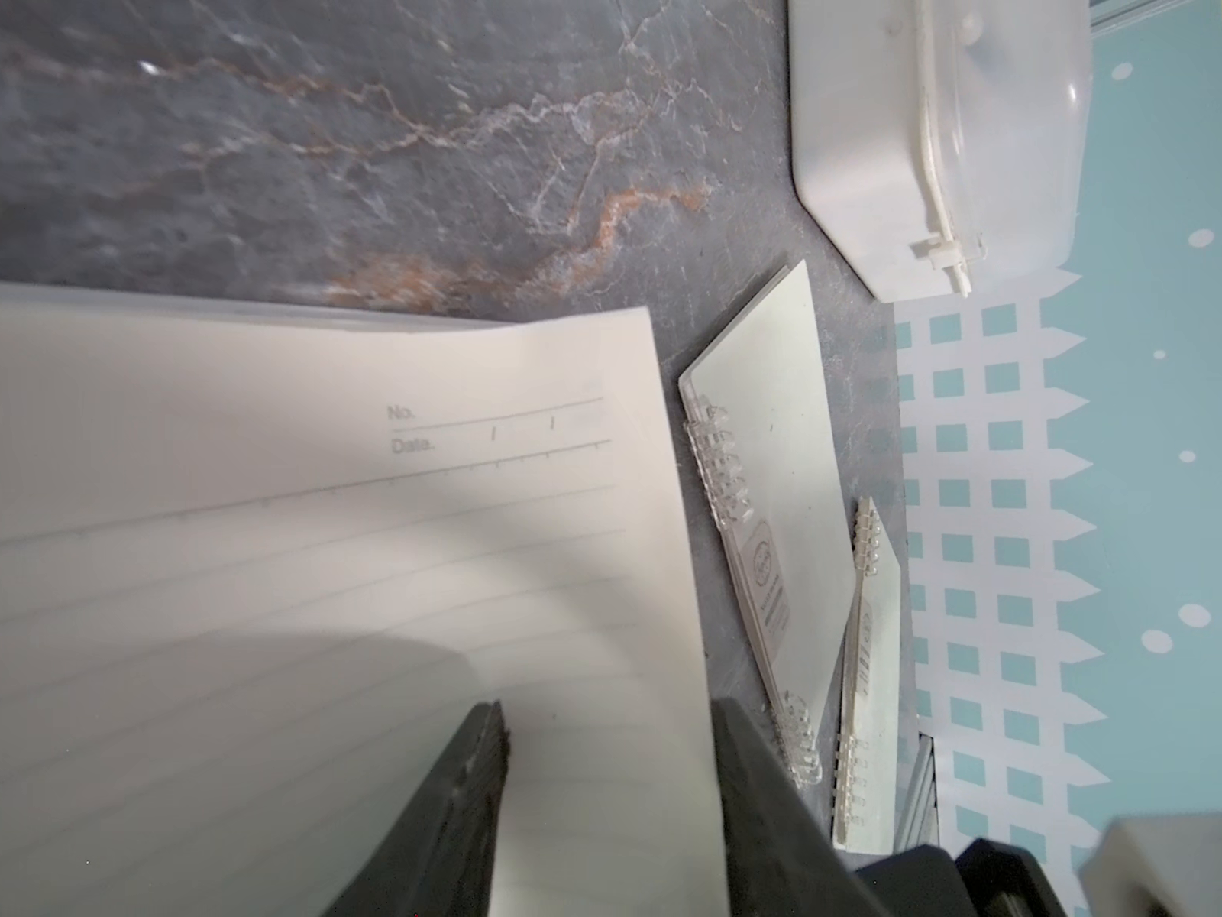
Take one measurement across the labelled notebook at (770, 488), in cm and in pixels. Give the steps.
Physical span ≈ 21.6 cm
Edges: (740, 312), (820, 779)
Apparent span = √((820 - 740)² + (779 - 312)²) = 474 px
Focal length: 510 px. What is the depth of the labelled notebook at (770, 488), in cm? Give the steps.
Distance = focal length × physical span / apparent span = 510 × 21.6 / 474 = 23.2 cm
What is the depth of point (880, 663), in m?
0.38
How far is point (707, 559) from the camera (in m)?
0.20
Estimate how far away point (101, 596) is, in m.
0.07
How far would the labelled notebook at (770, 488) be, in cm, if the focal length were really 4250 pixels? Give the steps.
Distance = focal length × physical span / apparent span = 4250 × 21.6 / 474 = 193.7 cm
